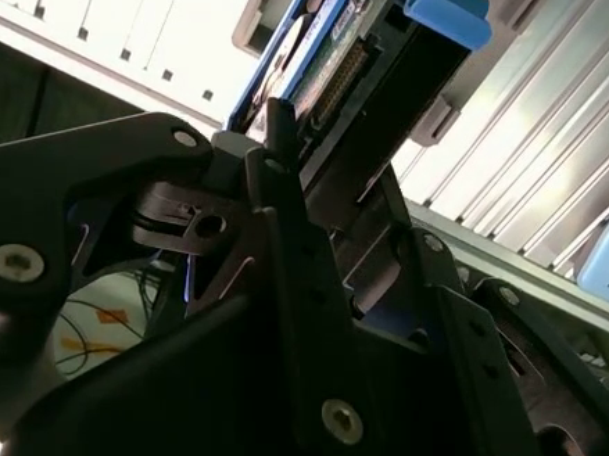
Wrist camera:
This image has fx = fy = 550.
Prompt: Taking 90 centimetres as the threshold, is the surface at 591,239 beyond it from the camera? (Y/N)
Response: N

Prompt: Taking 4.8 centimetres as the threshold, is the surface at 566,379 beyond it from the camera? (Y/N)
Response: Y

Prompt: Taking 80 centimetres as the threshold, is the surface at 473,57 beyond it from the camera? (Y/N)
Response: N

